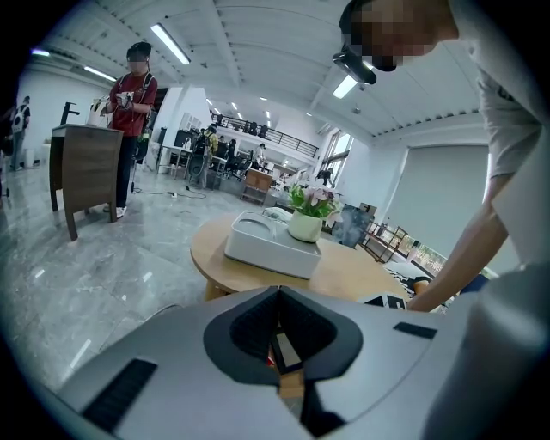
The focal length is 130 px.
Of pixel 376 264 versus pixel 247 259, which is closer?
pixel 247 259

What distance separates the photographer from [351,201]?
3302 mm

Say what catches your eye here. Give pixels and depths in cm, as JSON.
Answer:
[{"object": "potted plant", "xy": [306, 223], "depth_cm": 38.3}, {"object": "white box-like tray", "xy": [273, 245], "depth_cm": 31.3}]

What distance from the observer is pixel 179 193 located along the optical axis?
1858mm

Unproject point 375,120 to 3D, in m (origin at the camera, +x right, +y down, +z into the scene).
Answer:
(2.208, -2.292, 2.096)

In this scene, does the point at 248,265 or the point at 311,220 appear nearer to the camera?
the point at 248,265

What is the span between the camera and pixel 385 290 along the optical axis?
42.1cm

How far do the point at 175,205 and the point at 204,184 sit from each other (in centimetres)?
137.6

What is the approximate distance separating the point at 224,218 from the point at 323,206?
0.400 metres

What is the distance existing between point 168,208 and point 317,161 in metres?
5.060

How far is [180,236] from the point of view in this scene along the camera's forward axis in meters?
0.966

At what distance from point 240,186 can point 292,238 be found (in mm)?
3130

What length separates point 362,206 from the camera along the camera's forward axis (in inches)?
110.08

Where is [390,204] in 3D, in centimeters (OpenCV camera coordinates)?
(236.0, -35.9, 221.6)

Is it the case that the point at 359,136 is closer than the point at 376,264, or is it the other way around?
the point at 376,264

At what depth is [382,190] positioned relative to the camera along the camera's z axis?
2328 mm

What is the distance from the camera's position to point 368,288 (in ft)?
1.317

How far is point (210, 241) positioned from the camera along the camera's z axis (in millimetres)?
361
